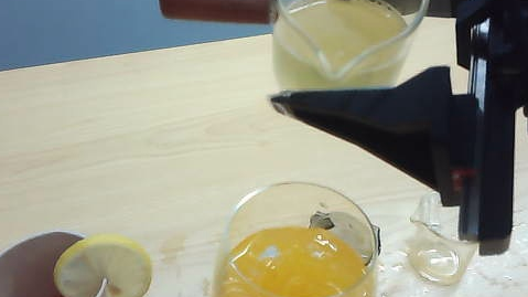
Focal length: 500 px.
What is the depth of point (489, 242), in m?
0.167
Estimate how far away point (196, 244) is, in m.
0.450
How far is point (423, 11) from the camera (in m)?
0.190
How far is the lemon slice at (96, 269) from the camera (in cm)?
30.4
